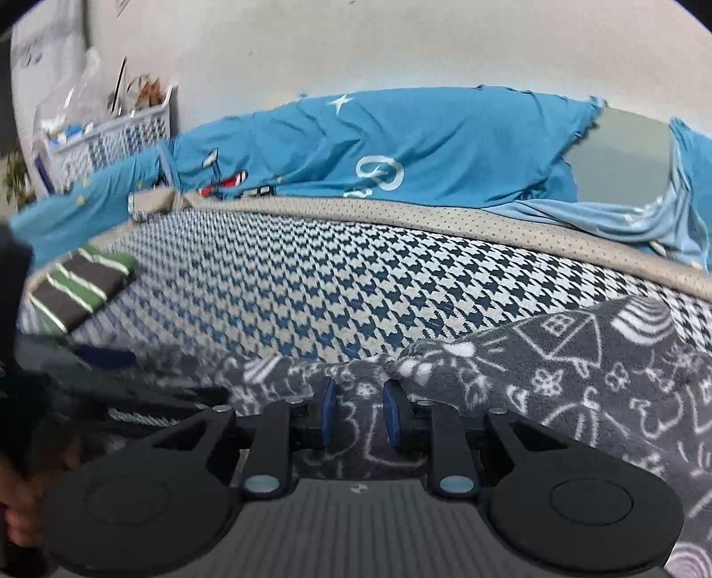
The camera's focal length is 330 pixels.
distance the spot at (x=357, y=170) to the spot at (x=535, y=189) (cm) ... 24.3
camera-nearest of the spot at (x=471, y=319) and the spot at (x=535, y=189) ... spot at (x=471, y=319)
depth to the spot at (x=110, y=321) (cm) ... 34.0
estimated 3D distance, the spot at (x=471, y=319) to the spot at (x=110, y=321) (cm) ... 41.5
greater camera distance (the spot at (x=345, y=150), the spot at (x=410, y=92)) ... spot at (x=345, y=150)
